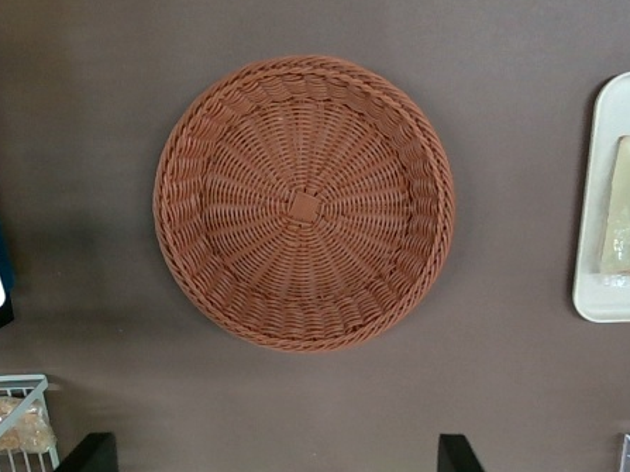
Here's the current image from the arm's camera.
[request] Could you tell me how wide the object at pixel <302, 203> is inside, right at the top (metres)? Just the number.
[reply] 0.274
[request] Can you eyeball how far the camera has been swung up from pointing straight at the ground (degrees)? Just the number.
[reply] 14
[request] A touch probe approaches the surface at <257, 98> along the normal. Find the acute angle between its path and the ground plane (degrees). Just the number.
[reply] 35
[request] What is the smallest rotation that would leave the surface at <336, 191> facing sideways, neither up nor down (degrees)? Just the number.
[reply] 88
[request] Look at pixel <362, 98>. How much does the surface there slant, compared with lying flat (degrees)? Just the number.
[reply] 62
